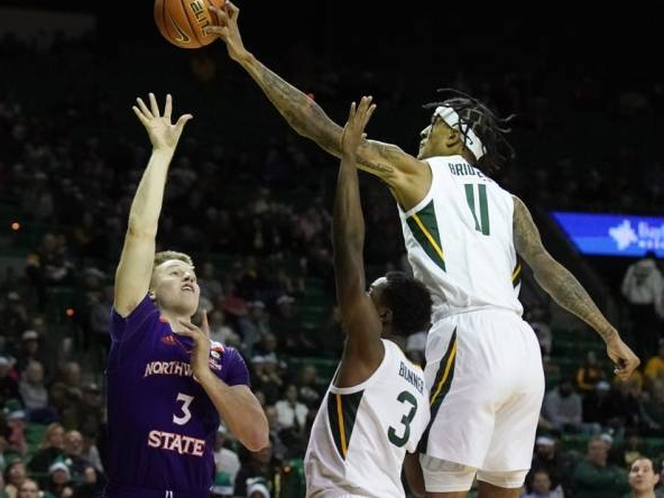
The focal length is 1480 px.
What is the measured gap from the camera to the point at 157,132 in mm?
5990

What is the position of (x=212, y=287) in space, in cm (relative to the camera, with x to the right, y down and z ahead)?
(-151, 49, 1867)

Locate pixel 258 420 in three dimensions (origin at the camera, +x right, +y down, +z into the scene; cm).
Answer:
(-28, 66, 573)

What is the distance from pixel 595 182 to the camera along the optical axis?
2719 cm

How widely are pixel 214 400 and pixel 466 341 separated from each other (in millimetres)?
1455

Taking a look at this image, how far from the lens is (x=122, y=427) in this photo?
5681 millimetres

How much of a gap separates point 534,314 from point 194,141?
722 centimetres

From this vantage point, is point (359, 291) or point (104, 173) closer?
point (359, 291)

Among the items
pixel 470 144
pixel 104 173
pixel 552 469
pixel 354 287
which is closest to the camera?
pixel 354 287

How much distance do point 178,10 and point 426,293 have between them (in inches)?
80.1

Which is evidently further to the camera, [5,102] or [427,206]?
[5,102]

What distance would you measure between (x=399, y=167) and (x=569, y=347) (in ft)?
47.3

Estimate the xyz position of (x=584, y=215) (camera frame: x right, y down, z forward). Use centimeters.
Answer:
(448, -59, 2624)

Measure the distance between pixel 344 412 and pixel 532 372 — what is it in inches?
40.1

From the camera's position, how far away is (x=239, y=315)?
18.5 metres

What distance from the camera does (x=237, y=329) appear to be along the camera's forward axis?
1842 cm

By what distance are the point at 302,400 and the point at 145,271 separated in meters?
10.9

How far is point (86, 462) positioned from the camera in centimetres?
1378

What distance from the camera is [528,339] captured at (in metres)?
6.69

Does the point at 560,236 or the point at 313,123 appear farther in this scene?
the point at 560,236

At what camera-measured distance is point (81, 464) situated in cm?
1367

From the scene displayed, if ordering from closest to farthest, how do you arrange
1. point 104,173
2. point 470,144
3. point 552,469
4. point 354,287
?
point 354,287, point 470,144, point 552,469, point 104,173

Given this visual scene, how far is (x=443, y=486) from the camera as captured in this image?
6537 mm
